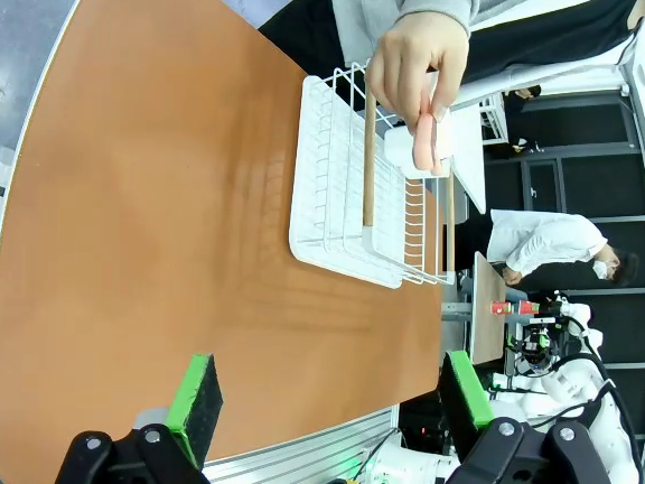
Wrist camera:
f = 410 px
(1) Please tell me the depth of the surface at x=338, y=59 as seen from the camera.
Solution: Roughly 0.826 m.
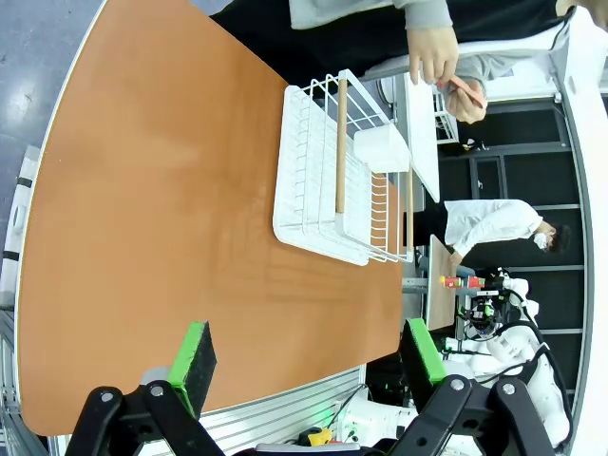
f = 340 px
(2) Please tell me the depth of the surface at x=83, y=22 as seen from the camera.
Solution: Roughly 1.047 m.
